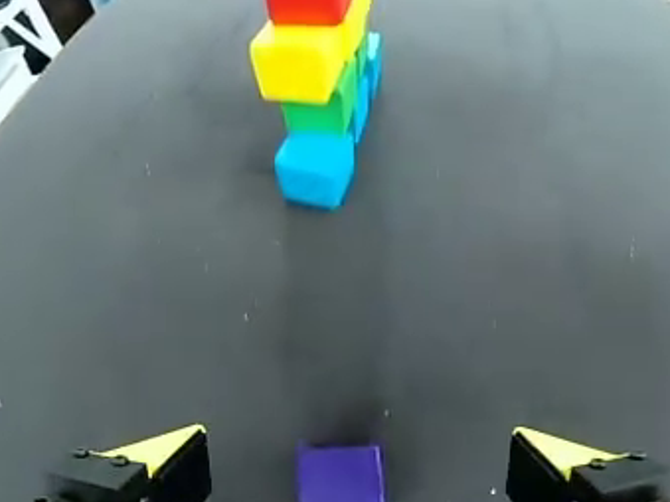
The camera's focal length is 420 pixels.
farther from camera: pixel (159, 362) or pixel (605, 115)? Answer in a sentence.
Pixel (605, 115) is deeper.
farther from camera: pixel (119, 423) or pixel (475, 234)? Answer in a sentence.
Pixel (475, 234) is deeper.
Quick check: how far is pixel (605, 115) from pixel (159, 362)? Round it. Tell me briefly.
Around 13 inches, point to point.
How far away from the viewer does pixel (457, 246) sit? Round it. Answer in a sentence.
Pixel (457, 246) sits about 8 inches away.
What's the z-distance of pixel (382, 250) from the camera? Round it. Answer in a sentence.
It's roughly 8 inches from the lens.
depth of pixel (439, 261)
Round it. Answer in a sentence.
It's roughly 8 inches from the lens.
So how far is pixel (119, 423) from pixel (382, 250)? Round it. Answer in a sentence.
They're about 6 inches apart.
